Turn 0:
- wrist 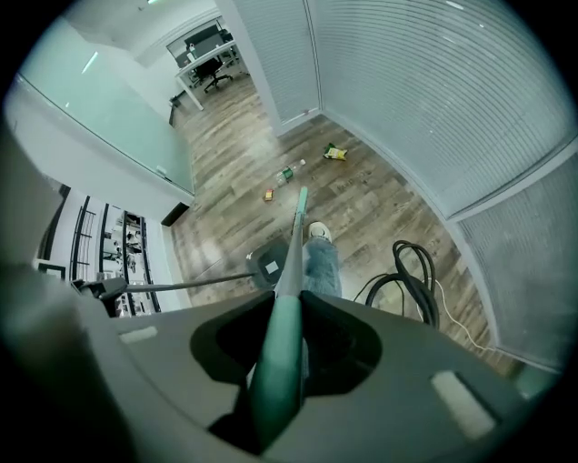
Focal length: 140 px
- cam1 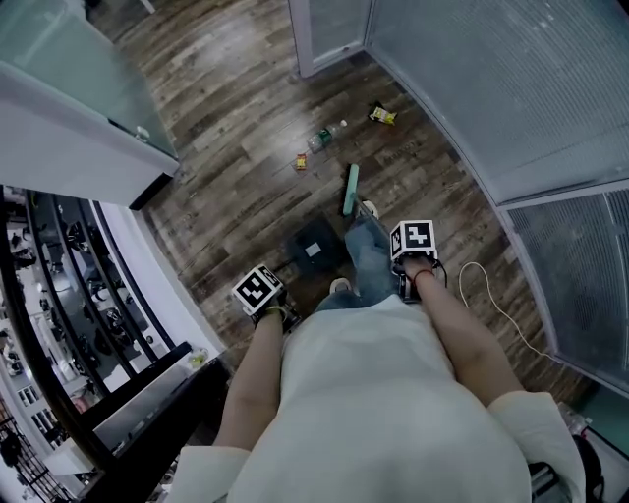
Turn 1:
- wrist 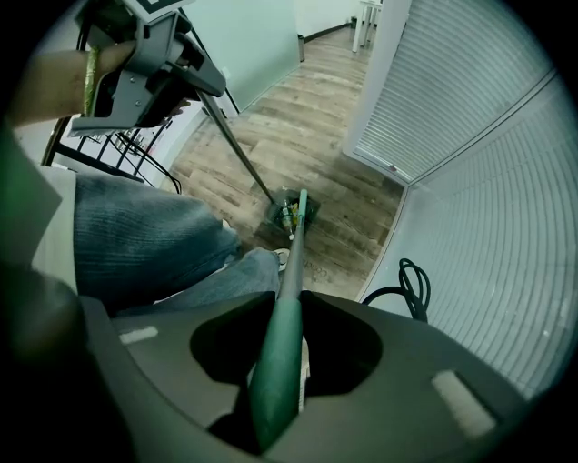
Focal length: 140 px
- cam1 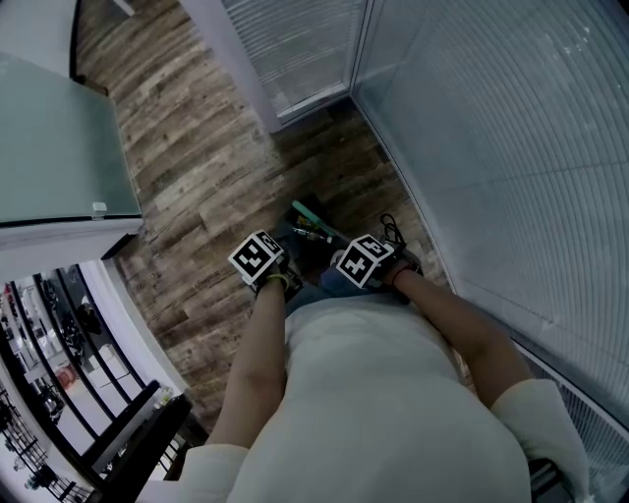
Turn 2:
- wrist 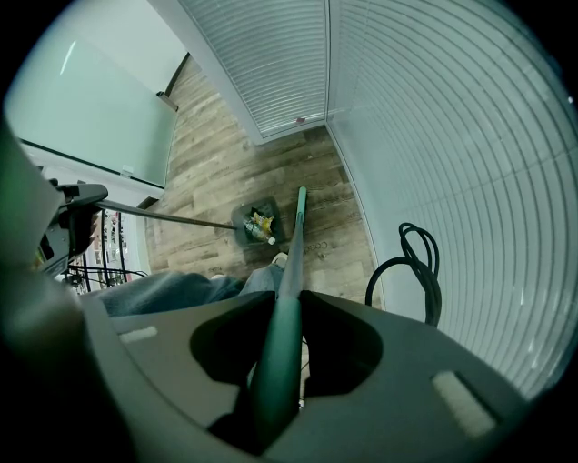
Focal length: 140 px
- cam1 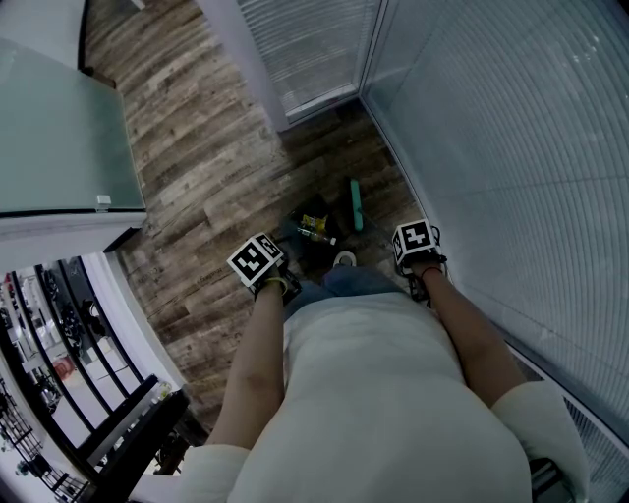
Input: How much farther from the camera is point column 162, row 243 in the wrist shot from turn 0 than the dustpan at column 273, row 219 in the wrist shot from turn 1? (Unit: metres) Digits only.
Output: 0.189
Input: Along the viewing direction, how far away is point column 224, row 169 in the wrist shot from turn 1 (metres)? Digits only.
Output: 0.875
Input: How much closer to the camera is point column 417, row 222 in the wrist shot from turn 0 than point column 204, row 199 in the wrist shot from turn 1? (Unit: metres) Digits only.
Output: 0.221
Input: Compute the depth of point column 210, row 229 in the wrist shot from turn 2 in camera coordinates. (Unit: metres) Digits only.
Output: 0.836
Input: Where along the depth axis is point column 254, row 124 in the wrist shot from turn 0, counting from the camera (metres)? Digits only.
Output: 1.165
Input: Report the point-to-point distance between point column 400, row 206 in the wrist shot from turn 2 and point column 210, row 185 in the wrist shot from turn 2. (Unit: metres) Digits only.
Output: 1.059
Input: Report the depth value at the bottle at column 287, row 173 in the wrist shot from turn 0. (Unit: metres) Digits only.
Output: 0.858
